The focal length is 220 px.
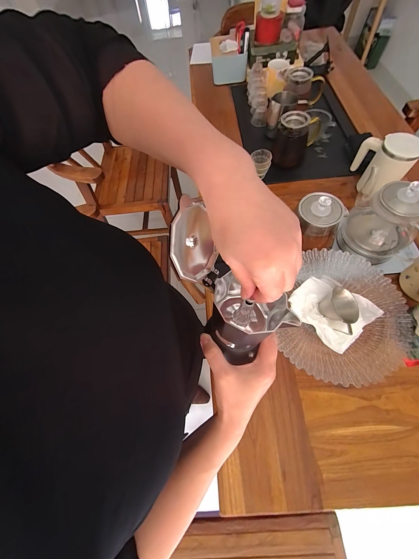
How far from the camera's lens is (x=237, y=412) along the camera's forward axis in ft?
0.91

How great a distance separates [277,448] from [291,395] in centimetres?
9.9

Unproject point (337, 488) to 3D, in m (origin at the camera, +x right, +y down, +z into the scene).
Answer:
(0.227, 0.371, 0.400)

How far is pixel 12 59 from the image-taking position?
0.16 meters

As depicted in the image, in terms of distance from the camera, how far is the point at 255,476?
412 mm

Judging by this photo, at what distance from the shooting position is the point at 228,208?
18.2 cm

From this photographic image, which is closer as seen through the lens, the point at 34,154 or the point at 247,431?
the point at 34,154

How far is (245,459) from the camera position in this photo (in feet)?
1.39

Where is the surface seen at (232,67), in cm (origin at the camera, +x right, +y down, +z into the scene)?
(10.0, -92.0, 95.9)

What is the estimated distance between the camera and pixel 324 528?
61.0 cm

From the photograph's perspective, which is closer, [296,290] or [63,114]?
[63,114]

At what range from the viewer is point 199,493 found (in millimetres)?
267

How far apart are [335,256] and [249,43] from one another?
3.382 feet

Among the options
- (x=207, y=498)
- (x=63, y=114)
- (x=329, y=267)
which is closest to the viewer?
(x=63, y=114)

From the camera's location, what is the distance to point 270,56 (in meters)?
0.92

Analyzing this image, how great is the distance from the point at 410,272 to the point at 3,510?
2.367ft

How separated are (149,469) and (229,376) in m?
0.12

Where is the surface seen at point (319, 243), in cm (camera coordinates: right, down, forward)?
(25.2, -8.4, 51.4)

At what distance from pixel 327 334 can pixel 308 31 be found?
175.9 cm

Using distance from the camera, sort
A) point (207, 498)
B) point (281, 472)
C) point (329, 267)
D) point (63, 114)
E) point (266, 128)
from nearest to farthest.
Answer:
point (63, 114) < point (281, 472) < point (329, 267) < point (207, 498) < point (266, 128)

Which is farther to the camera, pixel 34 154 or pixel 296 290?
pixel 296 290

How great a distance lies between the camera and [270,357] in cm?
28.6

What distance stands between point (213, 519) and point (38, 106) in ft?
3.10
